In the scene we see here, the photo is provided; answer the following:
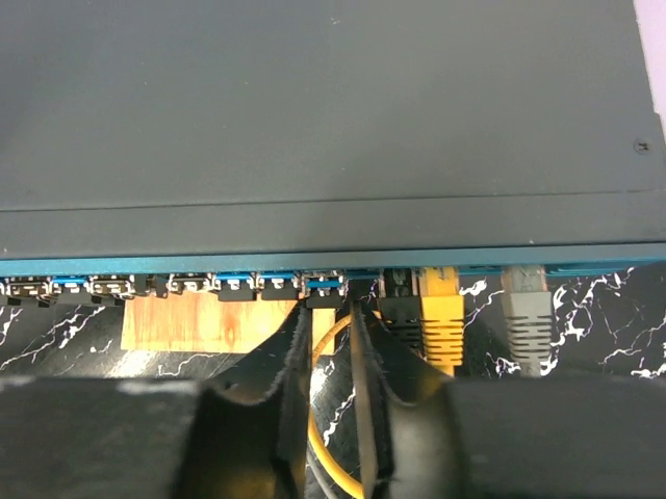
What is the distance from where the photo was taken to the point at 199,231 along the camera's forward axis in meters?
0.126

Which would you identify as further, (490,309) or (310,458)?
(490,309)

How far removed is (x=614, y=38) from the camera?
133 mm

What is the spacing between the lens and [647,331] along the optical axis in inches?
17.15

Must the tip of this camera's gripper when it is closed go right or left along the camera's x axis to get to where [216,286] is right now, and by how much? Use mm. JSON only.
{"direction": "left", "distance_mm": 37}

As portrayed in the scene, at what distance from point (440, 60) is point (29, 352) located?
0.501 meters

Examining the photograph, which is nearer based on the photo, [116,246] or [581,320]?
[116,246]

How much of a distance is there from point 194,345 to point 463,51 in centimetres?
38.2

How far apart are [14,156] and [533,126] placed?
0.169 metres

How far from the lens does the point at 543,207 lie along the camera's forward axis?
123 mm

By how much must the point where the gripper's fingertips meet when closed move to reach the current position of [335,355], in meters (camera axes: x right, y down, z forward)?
(0.000, 0.088, 0.282)

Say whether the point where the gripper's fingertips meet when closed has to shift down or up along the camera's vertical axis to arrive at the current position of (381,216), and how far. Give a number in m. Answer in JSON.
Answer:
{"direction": "up", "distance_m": 0.031}

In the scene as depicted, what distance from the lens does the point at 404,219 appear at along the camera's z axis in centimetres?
12.4

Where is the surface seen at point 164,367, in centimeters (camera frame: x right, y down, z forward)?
(-18.3, 12.0, 43.0)

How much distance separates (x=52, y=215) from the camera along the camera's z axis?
129 millimetres

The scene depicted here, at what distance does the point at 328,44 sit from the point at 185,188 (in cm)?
6.8

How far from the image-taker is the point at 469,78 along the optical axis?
13.2 cm

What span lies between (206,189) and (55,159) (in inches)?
2.07

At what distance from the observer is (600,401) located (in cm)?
3.3

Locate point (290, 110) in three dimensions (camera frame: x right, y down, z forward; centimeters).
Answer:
(-1.5, -4.7, 13.2)

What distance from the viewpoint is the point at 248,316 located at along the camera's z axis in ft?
1.402

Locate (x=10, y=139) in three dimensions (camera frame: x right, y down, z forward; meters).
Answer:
(-0.109, -0.038, 0.134)

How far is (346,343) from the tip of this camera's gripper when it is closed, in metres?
0.295

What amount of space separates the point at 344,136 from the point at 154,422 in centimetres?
11.2

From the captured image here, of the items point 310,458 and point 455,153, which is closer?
point 455,153

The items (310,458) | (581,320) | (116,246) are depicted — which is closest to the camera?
(116,246)

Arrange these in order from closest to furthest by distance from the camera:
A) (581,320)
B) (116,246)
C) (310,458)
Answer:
(116,246)
(310,458)
(581,320)
